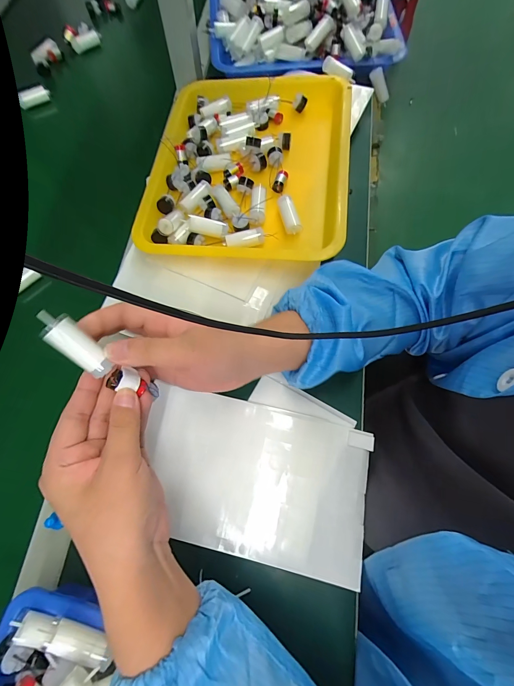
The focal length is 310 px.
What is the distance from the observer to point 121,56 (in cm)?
74.4

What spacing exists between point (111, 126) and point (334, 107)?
2.465 feet

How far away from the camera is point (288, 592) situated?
1.003ft

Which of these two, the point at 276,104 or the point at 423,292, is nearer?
the point at 423,292

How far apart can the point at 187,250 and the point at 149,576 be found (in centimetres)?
31.4

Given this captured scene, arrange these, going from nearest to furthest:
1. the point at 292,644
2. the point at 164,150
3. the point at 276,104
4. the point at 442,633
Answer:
the point at 442,633 < the point at 292,644 < the point at 164,150 < the point at 276,104

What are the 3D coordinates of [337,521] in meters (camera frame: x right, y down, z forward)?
(0.084, 0.185, 0.327)

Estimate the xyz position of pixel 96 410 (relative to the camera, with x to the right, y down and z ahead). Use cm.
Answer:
(-12.9, 5.4, 25.2)

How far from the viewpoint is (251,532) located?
322mm

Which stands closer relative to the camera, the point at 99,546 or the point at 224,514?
the point at 99,546

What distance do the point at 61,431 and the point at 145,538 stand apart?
0.097 metres

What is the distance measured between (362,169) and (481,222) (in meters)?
0.379

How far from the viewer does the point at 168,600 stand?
20.9 centimetres

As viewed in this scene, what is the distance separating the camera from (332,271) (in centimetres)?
33.6

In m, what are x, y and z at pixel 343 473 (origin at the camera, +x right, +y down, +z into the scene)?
(0.094, 0.142, 0.343)

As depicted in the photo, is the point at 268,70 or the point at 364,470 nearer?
the point at 364,470

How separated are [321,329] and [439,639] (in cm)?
22.4

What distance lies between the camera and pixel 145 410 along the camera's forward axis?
0.261 m

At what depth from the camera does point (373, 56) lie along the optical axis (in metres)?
0.528

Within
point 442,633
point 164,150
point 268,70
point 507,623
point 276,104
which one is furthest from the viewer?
point 268,70

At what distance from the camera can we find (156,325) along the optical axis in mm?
276

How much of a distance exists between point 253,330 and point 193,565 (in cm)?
24.4

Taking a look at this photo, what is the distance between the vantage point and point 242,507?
0.328 meters
